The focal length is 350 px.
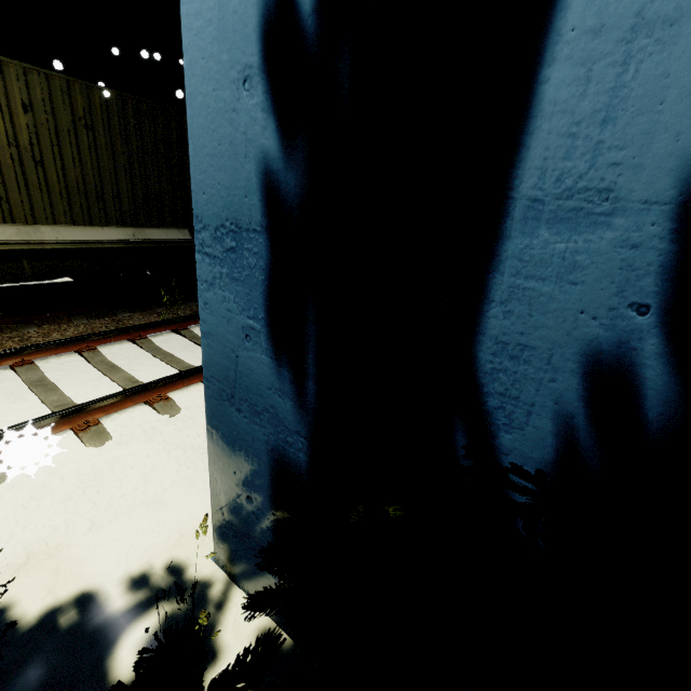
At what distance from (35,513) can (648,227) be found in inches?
167

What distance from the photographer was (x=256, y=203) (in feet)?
4.80

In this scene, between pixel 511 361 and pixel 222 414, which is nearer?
pixel 511 361

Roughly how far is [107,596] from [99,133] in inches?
295

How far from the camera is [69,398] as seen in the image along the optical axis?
419 centimetres

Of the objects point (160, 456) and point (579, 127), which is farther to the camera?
point (160, 456)

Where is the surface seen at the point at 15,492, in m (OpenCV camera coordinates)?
(-2.77, 1.24, 2.90)

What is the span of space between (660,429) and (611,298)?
51 cm

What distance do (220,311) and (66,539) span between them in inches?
95.6

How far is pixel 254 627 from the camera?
227 centimetres

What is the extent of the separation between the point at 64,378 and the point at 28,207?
3435mm

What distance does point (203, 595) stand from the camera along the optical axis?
2418 mm

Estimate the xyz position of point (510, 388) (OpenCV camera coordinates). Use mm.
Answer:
(729, 189, 1530)

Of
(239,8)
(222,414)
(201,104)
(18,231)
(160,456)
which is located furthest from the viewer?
(18,231)

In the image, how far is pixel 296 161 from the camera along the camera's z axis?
1.29 meters

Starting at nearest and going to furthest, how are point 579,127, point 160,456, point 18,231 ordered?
point 579,127 → point 160,456 → point 18,231

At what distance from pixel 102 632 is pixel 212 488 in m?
1.04

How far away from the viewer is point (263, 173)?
140 centimetres

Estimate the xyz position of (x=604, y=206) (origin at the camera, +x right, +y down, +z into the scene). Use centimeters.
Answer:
(89, -48, 120)

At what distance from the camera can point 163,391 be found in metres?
4.38

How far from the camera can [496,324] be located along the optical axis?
1.50 meters

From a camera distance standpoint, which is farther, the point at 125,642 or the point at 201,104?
the point at 125,642

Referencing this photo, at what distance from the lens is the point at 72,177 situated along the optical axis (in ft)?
20.5
